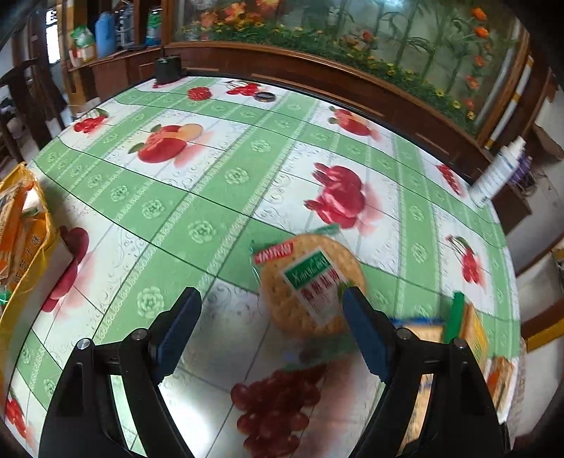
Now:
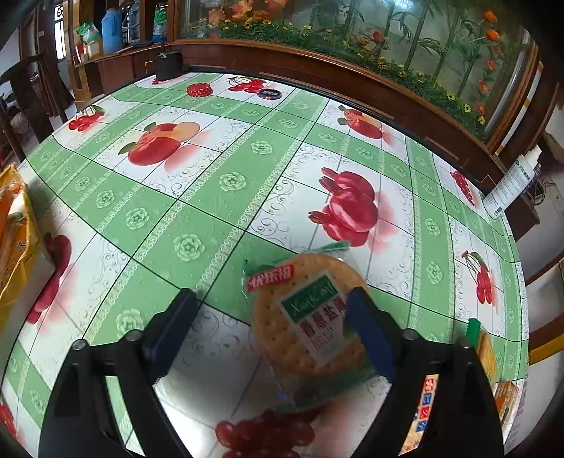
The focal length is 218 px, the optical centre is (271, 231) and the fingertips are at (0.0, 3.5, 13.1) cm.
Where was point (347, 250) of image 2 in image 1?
[338, 232]
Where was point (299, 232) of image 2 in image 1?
[297, 217]
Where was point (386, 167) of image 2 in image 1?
[372, 161]
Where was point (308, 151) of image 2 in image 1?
[301, 148]
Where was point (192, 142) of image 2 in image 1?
[197, 142]
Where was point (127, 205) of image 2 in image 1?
[142, 198]
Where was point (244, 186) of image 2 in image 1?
[247, 180]
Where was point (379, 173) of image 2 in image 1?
[366, 166]
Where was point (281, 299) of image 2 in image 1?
[284, 270]
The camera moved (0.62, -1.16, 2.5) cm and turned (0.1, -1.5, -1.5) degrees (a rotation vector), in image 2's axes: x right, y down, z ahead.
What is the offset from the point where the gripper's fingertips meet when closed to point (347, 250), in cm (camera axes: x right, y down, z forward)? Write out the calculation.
Same point in image 1: (338, 232)
Lens distortion: small
Without the rotation = (338, 232) rotated by (-0.1, 1.5, 1.5) degrees = (344, 234)
Shift in y = 234 - 250 = -16 px
Pixels from centre = 234 - 231 = 3 px
Depth = (focal length · move down - pixels from centre · move ahead) / shift = (218 · (-1.16) - 3 · 2.5) / (-16) = (-252.88 - 7.5) / (-16) = -260.38 / (-16) = 16.3 cm
Right of the camera ≈ 5.9 cm
Down from the camera ≈ 1.5 cm
Offset = (right, down, depth) - fingertips = (5.9, 1.5, 16.3) - (0.0, 3.5, 13.1) = (5.9, -2.0, 3.2) cm
Would closing now pinch that exact spot? no
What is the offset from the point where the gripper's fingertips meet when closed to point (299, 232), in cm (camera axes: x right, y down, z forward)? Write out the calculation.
Same point in image 1: (297, 217)
Lens distortion: small
Without the rotation = (297, 217) rotated by (-0.1, 1.5, 1.5) degrees = (303, 218)
Shift in y = 218 - 232 = -14 px
Pixels from centre = 218 - 231 = -13 px
Depth = (focal length · move down - pixels from centre · move ahead) / shift = (218 · (-1.16) - (-13) · 2.5) / (-14) = (-252.88 - (-32.5)) / (-14) = -220.38 / (-14) = 15.7 cm
Right of the camera = (x - centre x) · depth / focal length = (299 - 271) · 15.7 / 218 = 2.0 cm
Down from the camera = (y - centre y) · depth / focal length = (232 - 231) · 15.7 / 218 = 0.1 cm
Offset = (right, down, depth) - fingertips = (2.0, 0.1, 15.7) - (0.0, 3.5, 13.1) = (2.0, -3.4, 2.6) cm
Would closing now pinch that exact spot? no
